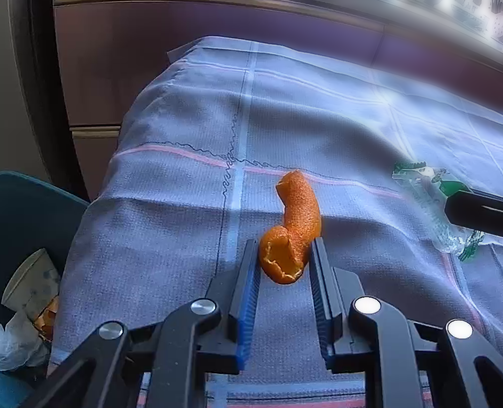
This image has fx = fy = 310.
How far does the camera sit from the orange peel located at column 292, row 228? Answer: Roughly 12.9 centimetres.
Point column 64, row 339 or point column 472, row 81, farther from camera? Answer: Point column 472, row 81 is further.
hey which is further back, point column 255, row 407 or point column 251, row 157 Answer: That would be point column 251, row 157.
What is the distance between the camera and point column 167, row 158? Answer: Depth: 21.1 centimetres.
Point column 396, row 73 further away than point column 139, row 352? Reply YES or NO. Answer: YES
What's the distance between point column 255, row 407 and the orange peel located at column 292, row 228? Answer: The distance is about 9.0 centimetres.
